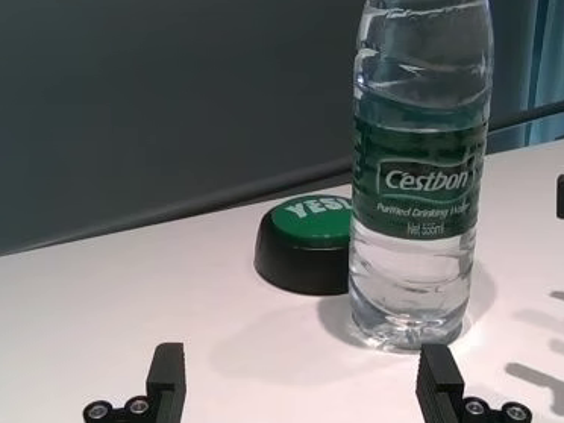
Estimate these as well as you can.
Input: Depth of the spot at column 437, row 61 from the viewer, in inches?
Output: 9.2 in
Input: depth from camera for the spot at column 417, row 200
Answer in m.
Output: 0.261 m
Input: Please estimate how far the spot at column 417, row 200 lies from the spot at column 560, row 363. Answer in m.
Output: 0.118 m
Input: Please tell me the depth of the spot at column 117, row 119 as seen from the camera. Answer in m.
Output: 0.801 m
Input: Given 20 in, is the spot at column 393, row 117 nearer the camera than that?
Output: Yes
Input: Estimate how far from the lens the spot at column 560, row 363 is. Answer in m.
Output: 0.297 m
